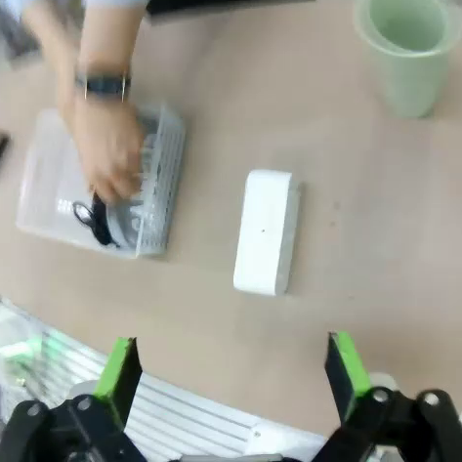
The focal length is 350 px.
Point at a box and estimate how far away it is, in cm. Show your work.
Pixel: (267, 231)
Edges: (259, 293), (275, 170)
Span in pixels = √((275 - 259)² + (293 - 170)²) = 124 px
Real span ≈ 13.2 cm
Depth = focal length · real span / span in pixels = 350 · 13.2 / 124 = 37.3 cm
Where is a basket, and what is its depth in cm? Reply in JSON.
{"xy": [48, 184], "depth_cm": 59.6}
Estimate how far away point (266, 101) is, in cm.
44.8
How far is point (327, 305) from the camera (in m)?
0.398
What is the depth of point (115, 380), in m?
0.122
